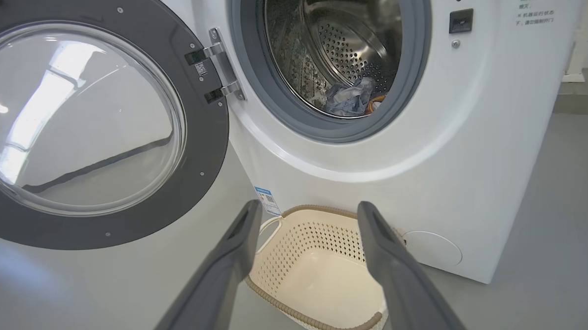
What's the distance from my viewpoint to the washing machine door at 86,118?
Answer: That's 14.5 inches.
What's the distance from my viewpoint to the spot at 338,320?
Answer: That's 17.7 inches.
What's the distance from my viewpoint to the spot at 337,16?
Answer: That's 24.1 inches.
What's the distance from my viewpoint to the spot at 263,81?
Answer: That's 18.2 inches.
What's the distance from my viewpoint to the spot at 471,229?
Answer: That's 13.8 inches.
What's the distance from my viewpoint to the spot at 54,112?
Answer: That's 13.5 inches.
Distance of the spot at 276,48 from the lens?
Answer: It's roughly 20.0 inches from the lens.
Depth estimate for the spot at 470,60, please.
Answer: Roughly 9.8 inches.
